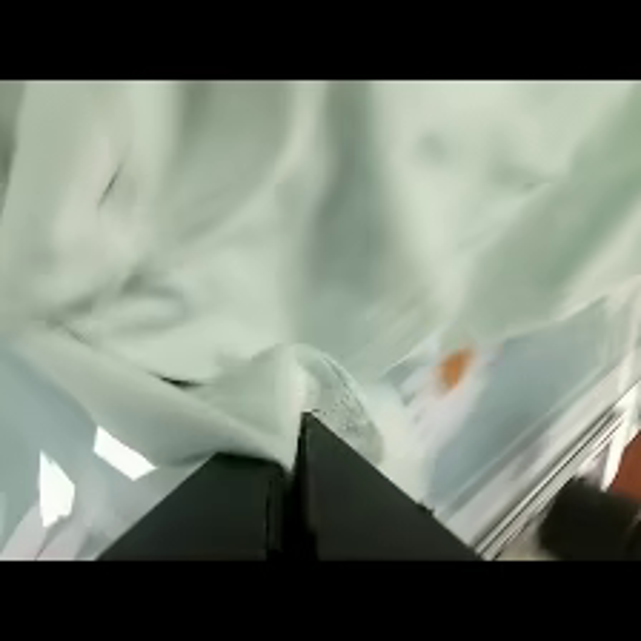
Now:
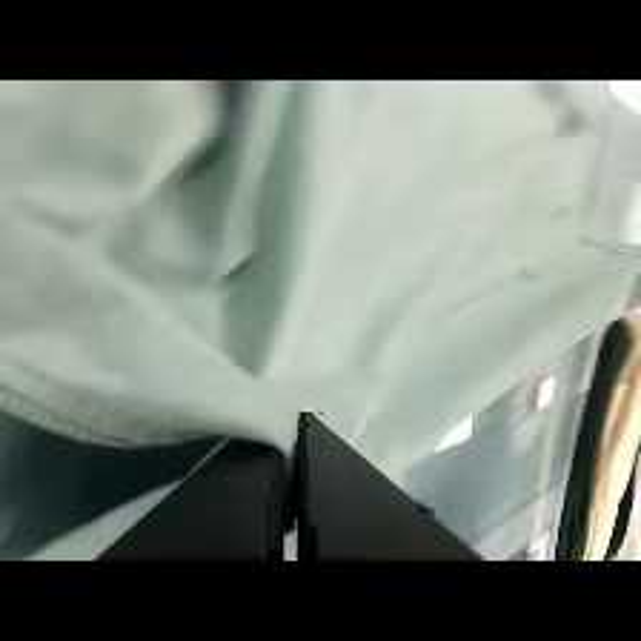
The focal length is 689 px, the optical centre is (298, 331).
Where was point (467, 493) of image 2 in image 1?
[536, 387]
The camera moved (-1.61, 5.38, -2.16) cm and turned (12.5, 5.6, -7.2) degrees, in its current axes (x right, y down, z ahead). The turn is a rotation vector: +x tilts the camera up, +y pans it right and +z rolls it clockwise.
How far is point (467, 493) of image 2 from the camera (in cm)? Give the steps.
Match in image 1: (536, 387)
Lens distortion: small
With the camera's turn undone = (536, 387) rotated by (-12.5, -5.6, 7.2) degrees = (453, 566)
Shift in y = 566 - 493 = 73 px
Pixels from centre = 566 - 331 = 235 px
Depth = (focal length * move down - pixels from centre * move ahead) / shift = (689 * 5.38 - 235 * (-2.16)) / 73 = (3706.82 - (-507.6)) / 73 = 4214.42 / 73 = 57.7 cm
